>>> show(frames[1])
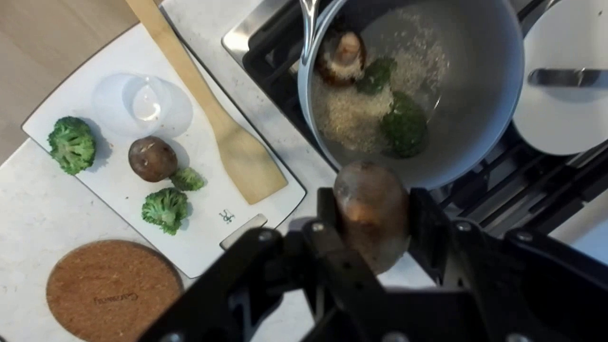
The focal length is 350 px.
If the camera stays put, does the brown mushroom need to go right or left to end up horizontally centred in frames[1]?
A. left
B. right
B
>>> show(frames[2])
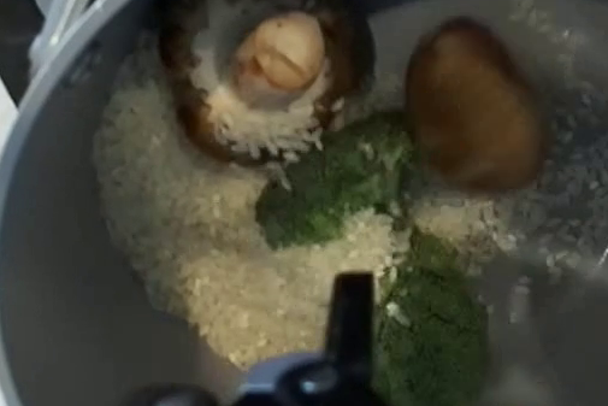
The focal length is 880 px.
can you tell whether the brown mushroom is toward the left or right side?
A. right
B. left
A
